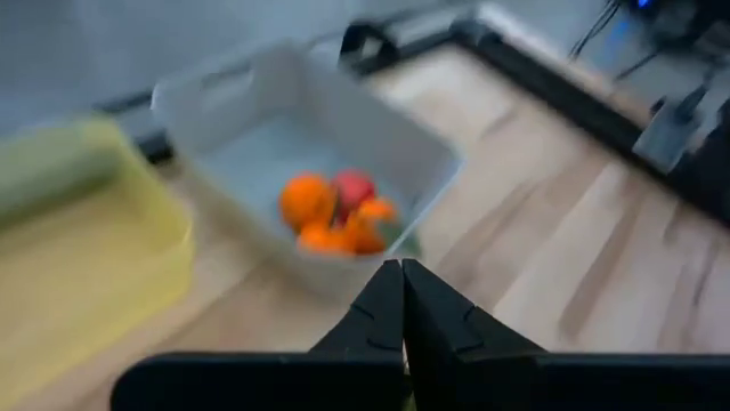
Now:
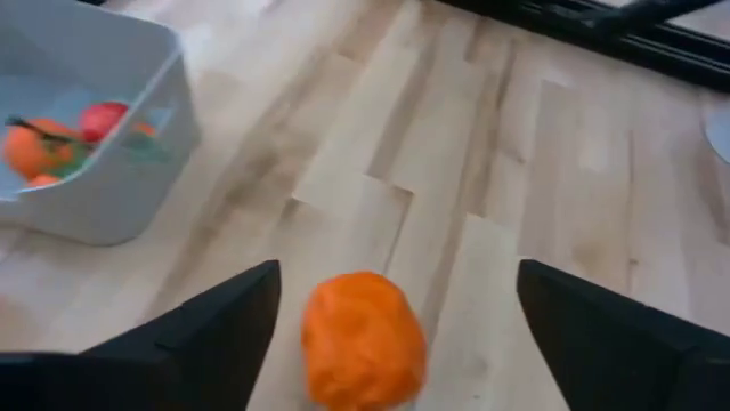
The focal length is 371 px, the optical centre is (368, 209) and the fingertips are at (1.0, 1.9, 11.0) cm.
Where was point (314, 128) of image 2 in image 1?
[513, 259]
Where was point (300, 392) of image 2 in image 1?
out of view
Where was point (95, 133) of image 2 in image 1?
[353, 201]
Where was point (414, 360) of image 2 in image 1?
out of view
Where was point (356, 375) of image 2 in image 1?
out of view
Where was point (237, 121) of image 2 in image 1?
[447, 228]
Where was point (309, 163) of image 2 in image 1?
[505, 292]
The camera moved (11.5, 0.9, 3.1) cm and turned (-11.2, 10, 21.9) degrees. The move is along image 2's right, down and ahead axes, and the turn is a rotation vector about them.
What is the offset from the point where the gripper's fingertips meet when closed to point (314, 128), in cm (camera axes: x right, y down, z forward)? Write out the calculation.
Match in image 1: (513, 259)
Lens distortion: small
Without the rotation = (513, 259) rotated by (11.2, -10, -21.9) degrees = (439, 144)
Disparity in x = 439 - 314 = 125 px
Pixels from centre = 439 - 368 = 71 px
Depth = (focal length · move right - pixels from centre · move ahead) / disparity = (371 · 11.5 - 71 · 3.1) / 125 = (4266.5 - 220.1) / 125 = 4046.4 / 125 = 32.4 cm
Right of the camera = (x - centre x) · depth / focal length = (314 - 368) · 32.4 / 371 = -4.7 cm
Down from the camera = (y - centre y) · depth / focal length = (128 - 209) · 32.4 / 371 = -7.1 cm
From the fingertips = (right, down, depth) - fingertips = (-4.7, -7.1, 32.4) - (1.0, 1.9, 11.0) = (-5.7, -9.0, 21.4) cm
Between the fingers? no
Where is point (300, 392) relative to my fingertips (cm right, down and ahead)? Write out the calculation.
Match in image 1: out of view, so can't triangulate
Depth ≈ 21.6 cm
Right of the camera ≈ -4.0 cm
Down from the camera ≈ 10.8 cm
From the fingertips = (right, down, depth) - fingertips = (-4.0, 10.8, 21.6) - (1.0, 1.9, 11.0) = (-5.0, 8.9, 10.6) cm
Between the fingers? no
